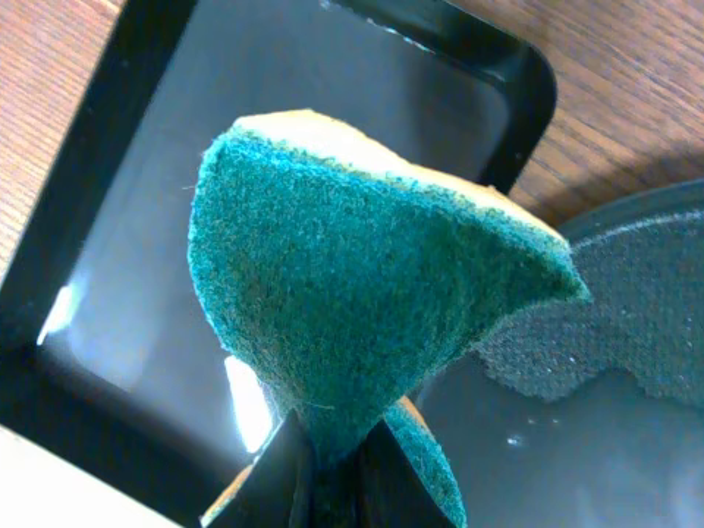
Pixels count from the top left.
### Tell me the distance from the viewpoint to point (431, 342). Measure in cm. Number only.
7.7

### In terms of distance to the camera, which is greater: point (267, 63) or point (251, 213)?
point (267, 63)

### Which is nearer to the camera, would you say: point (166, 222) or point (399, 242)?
point (399, 242)

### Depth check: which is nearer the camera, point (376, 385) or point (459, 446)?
point (376, 385)

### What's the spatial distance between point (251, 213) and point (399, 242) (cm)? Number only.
2.4

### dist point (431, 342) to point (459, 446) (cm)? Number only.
20.5

